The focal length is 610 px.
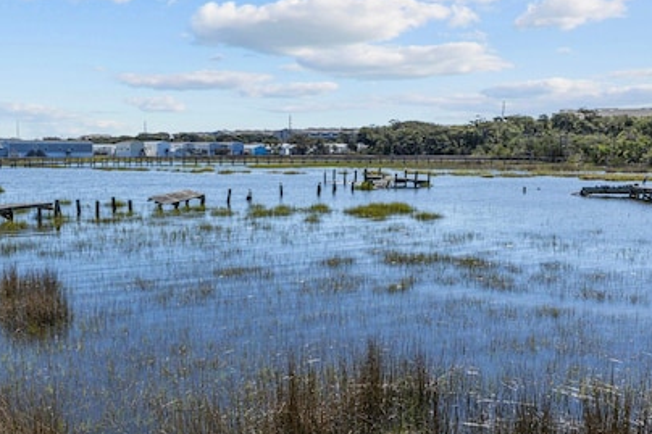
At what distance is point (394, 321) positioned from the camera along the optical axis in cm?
1420

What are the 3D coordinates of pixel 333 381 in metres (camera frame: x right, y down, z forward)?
(0.09, 2.38, 8.82)

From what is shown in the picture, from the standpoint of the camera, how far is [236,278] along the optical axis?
18912 millimetres

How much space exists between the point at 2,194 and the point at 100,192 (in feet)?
29.2

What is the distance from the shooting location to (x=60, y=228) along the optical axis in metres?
30.0

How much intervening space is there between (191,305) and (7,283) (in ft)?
15.9

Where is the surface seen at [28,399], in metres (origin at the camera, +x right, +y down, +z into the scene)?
(-4.38, 2.69, 8.60)

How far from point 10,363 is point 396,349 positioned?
284 inches

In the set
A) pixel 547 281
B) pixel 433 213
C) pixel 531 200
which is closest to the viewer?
pixel 547 281

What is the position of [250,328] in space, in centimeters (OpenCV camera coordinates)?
(-167, 247, 1338)

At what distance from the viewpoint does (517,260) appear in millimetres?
23261

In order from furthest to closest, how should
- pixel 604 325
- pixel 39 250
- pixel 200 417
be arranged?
1. pixel 39 250
2. pixel 604 325
3. pixel 200 417

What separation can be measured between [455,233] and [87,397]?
928 inches

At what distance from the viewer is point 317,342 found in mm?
12333

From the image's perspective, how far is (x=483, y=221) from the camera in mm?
35768

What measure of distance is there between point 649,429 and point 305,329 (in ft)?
24.7

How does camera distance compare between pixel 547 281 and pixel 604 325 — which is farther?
pixel 547 281

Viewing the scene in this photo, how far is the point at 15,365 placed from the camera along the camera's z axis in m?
10.6

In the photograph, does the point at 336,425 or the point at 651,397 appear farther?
the point at 651,397

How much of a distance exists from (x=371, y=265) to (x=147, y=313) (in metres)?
9.24

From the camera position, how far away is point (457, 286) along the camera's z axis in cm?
1838

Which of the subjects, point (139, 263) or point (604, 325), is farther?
point (139, 263)

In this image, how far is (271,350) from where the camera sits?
11.7m
